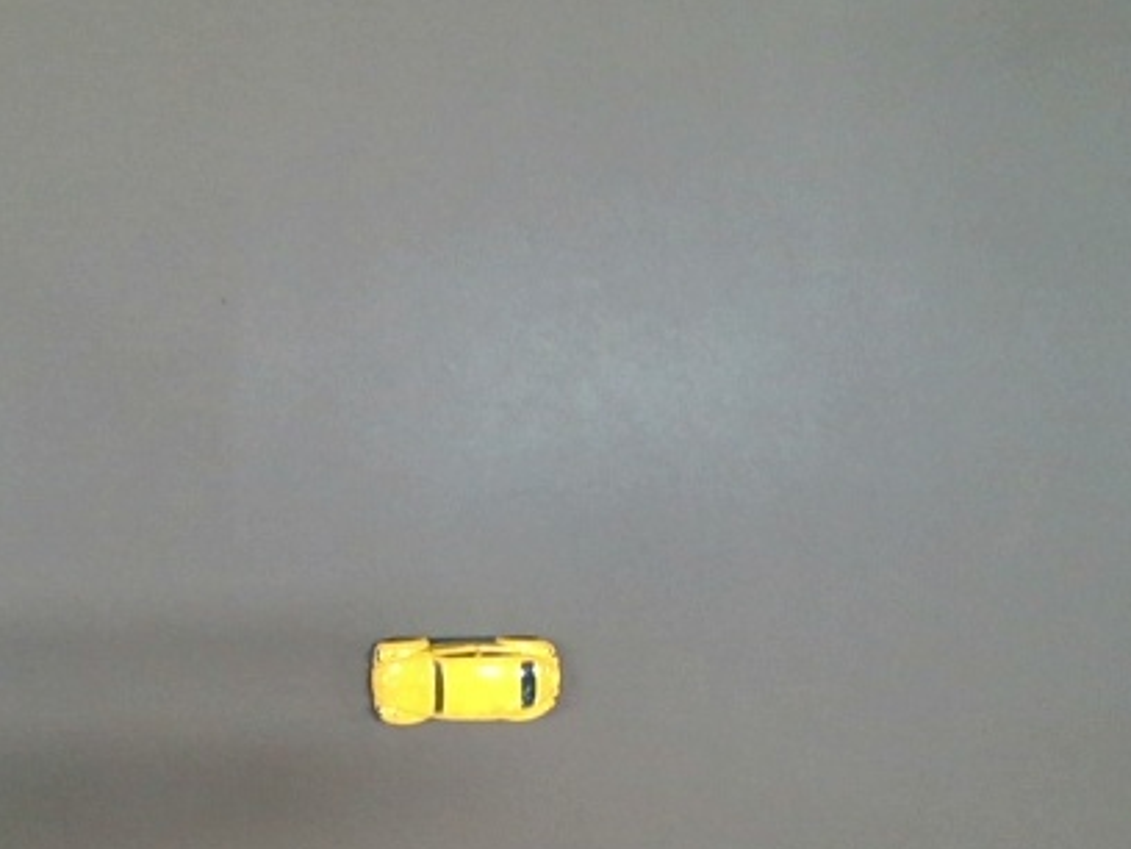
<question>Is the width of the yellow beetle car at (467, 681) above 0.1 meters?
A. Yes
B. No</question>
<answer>B. No</answer>
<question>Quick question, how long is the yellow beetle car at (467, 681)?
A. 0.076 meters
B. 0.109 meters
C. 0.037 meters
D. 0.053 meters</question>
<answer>B. 0.109 meters</answer>
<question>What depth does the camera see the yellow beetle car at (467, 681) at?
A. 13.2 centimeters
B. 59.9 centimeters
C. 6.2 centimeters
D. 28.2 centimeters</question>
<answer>B. 59.9 centimeters</answer>
